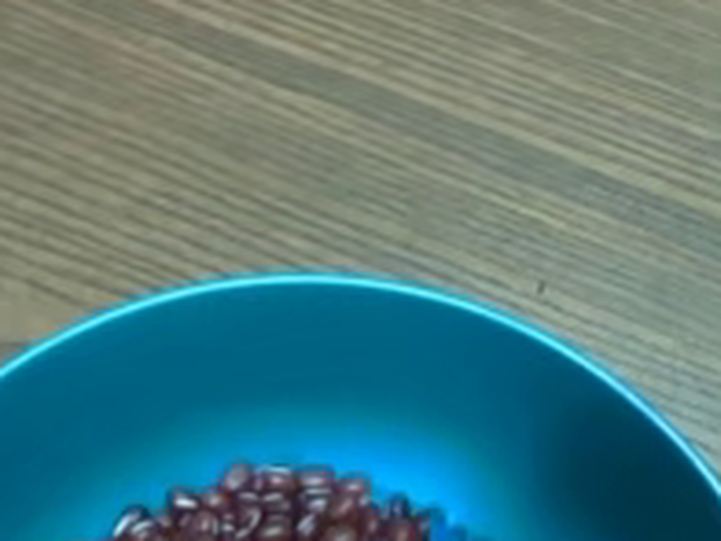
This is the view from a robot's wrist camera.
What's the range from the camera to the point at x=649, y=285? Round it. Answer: About 12 inches.
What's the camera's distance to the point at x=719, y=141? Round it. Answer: About 13 inches.
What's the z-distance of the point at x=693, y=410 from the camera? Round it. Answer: About 12 inches.
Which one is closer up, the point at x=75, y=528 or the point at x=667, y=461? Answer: The point at x=667, y=461.
